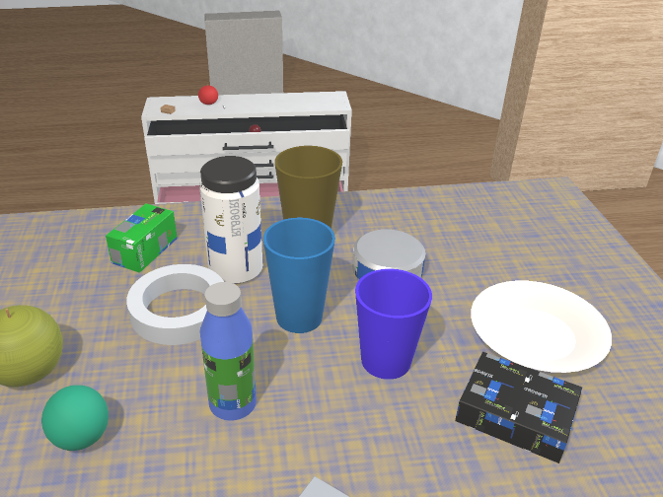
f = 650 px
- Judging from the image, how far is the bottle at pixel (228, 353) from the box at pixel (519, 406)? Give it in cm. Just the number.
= 26.5
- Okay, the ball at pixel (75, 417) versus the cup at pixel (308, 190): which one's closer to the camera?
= ball
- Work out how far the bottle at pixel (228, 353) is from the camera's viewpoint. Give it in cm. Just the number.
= 55.5
